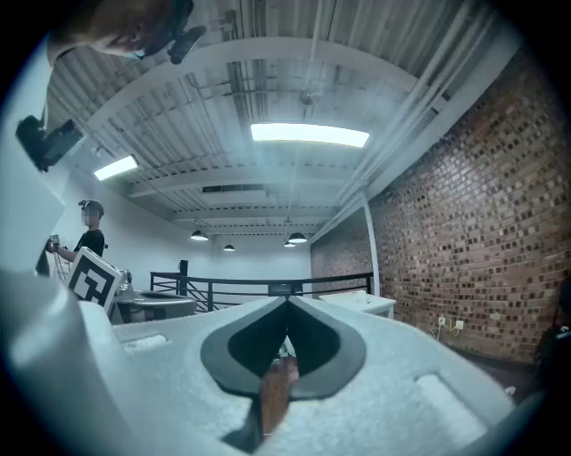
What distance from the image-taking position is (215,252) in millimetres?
5976

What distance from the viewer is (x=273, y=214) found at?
4052 millimetres

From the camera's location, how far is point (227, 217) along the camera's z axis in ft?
12.89

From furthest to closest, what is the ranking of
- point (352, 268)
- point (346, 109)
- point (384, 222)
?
1. point (352, 268)
2. point (384, 222)
3. point (346, 109)

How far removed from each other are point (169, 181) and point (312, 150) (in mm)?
2856

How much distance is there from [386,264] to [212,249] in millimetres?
6656

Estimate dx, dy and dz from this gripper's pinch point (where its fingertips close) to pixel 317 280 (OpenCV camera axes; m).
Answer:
(0.501, 0.793, 2.016)

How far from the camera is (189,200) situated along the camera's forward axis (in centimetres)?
339.6

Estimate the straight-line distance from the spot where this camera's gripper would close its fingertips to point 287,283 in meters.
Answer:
2.13

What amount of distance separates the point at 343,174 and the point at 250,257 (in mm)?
5225

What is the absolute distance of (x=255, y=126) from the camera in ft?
3.42

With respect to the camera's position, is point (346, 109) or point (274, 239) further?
point (274, 239)

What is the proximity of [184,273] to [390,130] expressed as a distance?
4971 mm

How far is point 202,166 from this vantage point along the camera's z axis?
2171mm

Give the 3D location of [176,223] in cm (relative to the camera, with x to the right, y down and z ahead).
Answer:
(-414.8, -25.3, 422.6)

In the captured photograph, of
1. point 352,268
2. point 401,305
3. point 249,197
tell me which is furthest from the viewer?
point 352,268

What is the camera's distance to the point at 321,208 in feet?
13.83

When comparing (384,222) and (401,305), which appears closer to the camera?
(401,305)

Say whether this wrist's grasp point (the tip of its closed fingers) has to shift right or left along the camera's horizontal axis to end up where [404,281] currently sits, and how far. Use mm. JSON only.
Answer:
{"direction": "right", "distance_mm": 1723}

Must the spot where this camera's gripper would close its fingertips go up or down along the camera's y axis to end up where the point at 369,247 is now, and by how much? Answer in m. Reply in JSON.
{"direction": "down", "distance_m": 0.295}

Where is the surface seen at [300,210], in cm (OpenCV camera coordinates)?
(40.5, -59.5, 413.9)

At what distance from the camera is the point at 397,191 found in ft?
5.60

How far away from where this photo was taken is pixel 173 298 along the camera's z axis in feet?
0.51

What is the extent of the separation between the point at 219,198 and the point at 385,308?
3.33 metres

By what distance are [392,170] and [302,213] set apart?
269.8cm

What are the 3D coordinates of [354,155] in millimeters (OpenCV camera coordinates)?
(1196, -1324, 2076)

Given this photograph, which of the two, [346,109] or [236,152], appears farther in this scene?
[236,152]
